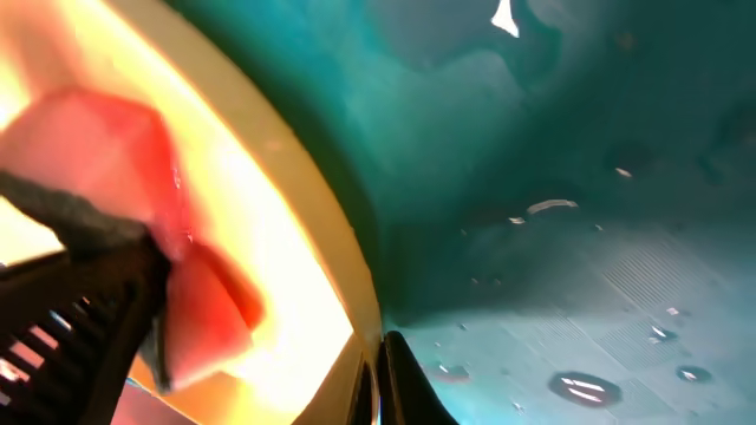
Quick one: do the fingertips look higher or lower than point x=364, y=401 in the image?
In the image, the fingertips appear higher than point x=364, y=401.
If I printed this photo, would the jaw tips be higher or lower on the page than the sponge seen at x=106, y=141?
In the photo, the jaw tips appear lower than the sponge seen at x=106, y=141.
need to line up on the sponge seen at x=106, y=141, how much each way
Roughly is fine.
Move the gripper 66 mm to the left and 48 mm up.
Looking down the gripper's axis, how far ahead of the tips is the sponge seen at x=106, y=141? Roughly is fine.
Still 21 mm.
